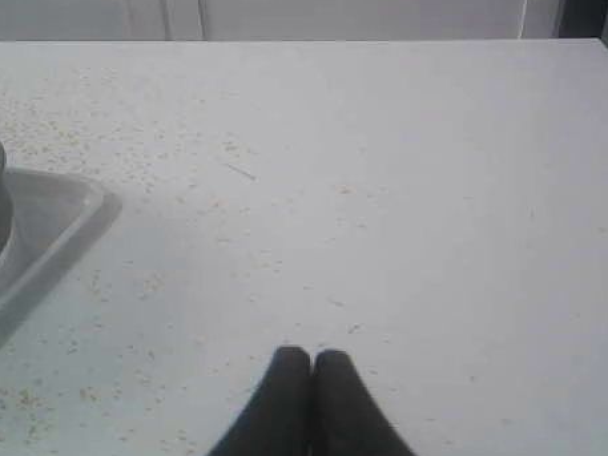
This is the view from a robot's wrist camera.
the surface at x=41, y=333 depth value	37 cm.
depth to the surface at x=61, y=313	39 cm.
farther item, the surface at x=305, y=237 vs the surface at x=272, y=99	The surface at x=272, y=99.
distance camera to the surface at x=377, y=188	48 cm.
